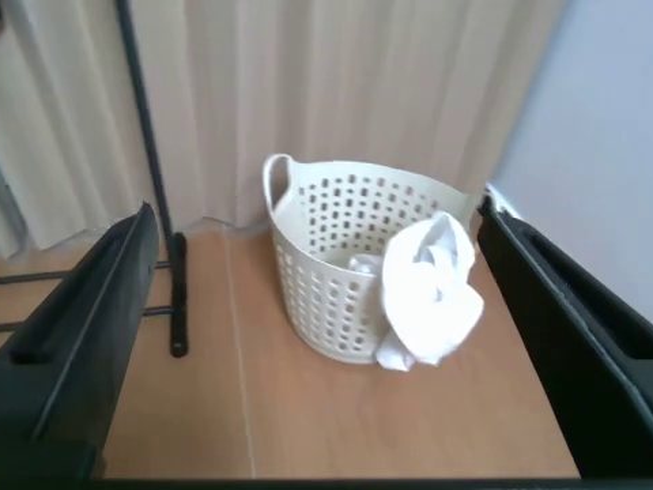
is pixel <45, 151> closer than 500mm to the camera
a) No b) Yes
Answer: a)
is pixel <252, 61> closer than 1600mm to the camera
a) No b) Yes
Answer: b)
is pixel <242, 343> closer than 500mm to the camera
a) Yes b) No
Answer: b)
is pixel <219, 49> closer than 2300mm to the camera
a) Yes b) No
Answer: a)
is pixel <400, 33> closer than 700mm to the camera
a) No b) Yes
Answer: a)
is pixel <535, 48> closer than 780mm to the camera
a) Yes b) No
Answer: b)
